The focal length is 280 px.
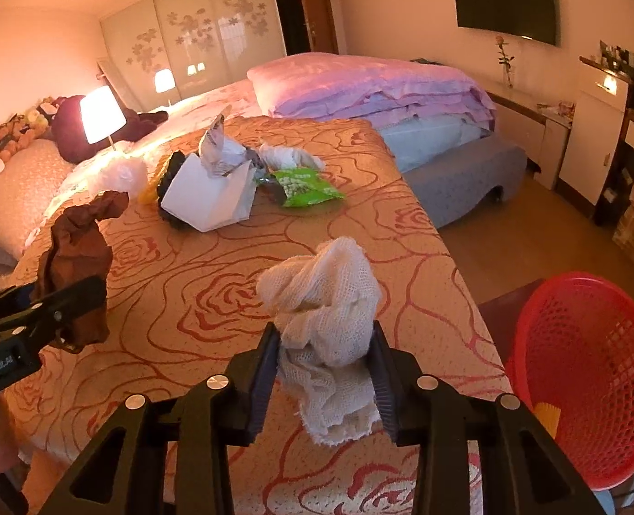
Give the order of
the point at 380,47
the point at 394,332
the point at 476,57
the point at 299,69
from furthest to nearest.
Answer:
the point at 380,47, the point at 476,57, the point at 299,69, the point at 394,332

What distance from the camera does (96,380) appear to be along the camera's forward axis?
0.134 m

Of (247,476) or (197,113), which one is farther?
(197,113)

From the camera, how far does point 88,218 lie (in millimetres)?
130

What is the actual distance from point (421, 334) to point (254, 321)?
9.4 centimetres

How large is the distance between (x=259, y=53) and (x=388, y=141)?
322.1 cm

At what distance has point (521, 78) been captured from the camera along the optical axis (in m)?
1.237

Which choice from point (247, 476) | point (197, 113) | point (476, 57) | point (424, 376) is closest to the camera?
point (424, 376)

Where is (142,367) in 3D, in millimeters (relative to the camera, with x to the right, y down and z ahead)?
(-109, 68, 141)

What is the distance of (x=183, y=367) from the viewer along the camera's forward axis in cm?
14.0

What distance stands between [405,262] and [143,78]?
4001 mm

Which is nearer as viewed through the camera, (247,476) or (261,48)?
(247,476)

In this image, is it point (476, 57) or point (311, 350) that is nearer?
point (311, 350)

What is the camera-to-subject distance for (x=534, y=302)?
0.178 meters

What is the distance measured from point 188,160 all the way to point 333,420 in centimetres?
22.5

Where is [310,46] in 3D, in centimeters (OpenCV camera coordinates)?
(-9.8, -279.8, 296.9)

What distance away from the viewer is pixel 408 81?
0.750 m

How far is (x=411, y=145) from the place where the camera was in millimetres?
836

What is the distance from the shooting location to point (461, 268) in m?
0.890

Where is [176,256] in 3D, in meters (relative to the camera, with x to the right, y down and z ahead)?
(-0.115, -0.001, 0.211)

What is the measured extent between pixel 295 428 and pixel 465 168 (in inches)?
38.96

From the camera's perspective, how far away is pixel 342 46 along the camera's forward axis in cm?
346.9

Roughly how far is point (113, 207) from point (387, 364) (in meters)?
0.175
